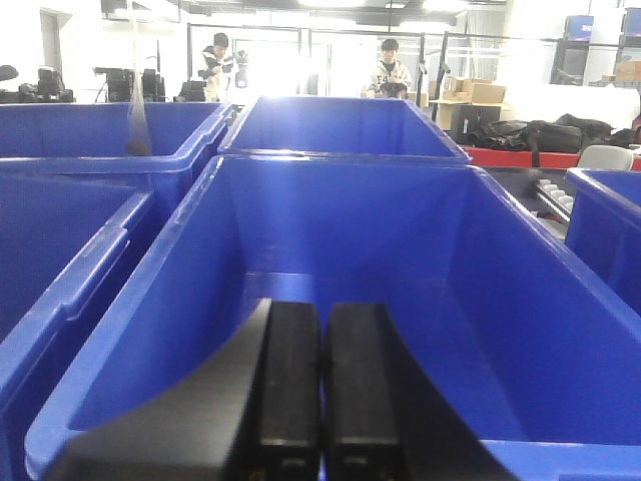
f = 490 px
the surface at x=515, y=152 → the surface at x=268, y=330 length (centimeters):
248.7
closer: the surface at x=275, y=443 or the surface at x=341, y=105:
surface at x=275, y=443
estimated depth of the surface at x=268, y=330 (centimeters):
10.4
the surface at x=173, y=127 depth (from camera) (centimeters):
84.4
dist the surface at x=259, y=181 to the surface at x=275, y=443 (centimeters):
56.0
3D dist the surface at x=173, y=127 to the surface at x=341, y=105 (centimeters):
37.0
